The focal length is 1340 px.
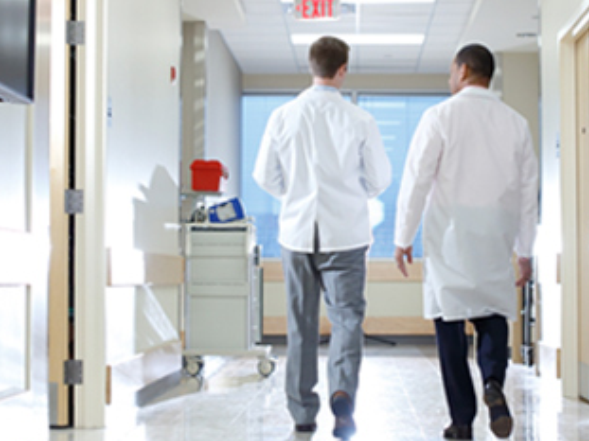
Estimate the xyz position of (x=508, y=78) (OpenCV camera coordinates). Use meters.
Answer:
(2.02, -1.34, 12.54)

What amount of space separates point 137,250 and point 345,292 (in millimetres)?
2120

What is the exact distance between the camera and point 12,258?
4.53 metres

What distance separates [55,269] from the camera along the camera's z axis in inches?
236

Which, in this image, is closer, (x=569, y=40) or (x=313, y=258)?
(x=313, y=258)

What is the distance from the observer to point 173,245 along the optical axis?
862 centimetres

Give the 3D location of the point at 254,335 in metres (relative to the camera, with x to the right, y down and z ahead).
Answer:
(-0.26, 0.78, 9.19)

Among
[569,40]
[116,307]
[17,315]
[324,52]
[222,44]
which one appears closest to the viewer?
[17,315]

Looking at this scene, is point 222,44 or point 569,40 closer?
point 569,40

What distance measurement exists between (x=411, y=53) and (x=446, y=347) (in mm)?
8407

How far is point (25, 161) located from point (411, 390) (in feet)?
11.1

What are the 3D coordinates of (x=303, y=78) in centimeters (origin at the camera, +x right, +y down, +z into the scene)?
(10, -154, 1453)

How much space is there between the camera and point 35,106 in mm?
4789

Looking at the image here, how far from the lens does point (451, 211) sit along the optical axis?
5089 mm

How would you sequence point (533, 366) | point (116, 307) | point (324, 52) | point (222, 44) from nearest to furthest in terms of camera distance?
point (324, 52)
point (116, 307)
point (533, 366)
point (222, 44)

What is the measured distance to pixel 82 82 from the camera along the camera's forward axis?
610cm

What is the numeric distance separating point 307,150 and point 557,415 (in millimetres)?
1955

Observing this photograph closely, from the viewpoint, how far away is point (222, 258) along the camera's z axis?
8931 mm

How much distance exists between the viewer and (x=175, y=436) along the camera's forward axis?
218 inches

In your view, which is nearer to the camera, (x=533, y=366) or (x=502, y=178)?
(x=502, y=178)

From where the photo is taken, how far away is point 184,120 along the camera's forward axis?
11.4 m

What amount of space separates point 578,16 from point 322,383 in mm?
2638

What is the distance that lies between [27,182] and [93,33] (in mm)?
1592
